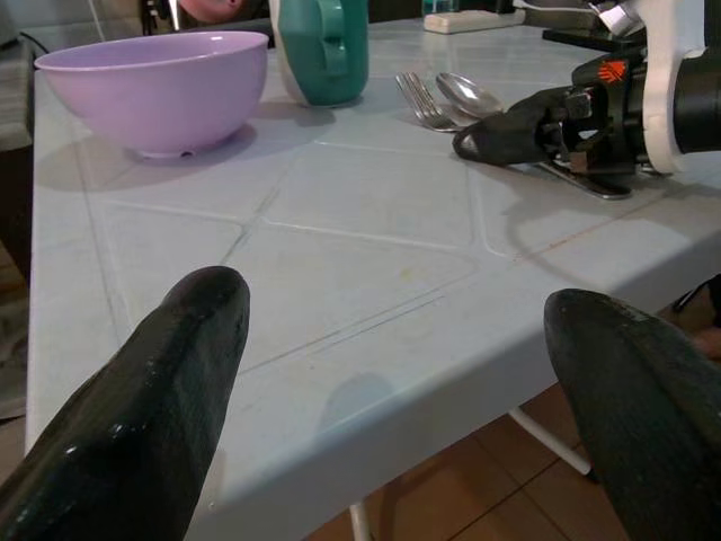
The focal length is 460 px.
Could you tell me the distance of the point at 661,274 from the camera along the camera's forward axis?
0.20 metres

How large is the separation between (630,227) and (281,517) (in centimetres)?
20.6

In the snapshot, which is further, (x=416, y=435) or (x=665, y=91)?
(x=665, y=91)

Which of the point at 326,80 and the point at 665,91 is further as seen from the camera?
the point at 326,80

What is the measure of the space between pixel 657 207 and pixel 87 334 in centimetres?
27.8

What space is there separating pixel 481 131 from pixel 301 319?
17.0cm

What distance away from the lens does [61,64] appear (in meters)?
0.30

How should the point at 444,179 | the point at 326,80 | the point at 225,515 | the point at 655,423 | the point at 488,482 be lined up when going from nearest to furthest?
the point at 655,423, the point at 225,515, the point at 444,179, the point at 326,80, the point at 488,482

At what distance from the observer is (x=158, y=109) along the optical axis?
260 mm

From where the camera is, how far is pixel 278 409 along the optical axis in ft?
0.48

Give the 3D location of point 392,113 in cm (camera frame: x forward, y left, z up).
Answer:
(38.9, -2.3, 13.5)

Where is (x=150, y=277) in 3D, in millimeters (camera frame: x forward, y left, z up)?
(207, 98, -3)

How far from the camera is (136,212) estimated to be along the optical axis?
259 mm

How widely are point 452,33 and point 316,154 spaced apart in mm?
572

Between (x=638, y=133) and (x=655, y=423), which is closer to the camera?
(x=655, y=423)

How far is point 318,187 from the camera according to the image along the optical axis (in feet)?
0.91

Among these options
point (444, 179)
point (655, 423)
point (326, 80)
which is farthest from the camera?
point (326, 80)

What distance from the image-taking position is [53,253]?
0.23m

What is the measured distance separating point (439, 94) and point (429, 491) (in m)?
0.74

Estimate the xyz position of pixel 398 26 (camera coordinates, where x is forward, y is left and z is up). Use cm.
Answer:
(82.6, -6.0, 44.6)

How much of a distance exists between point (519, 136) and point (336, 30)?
0.17m

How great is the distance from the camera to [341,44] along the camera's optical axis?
1.136 ft

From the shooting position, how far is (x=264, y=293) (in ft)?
0.64
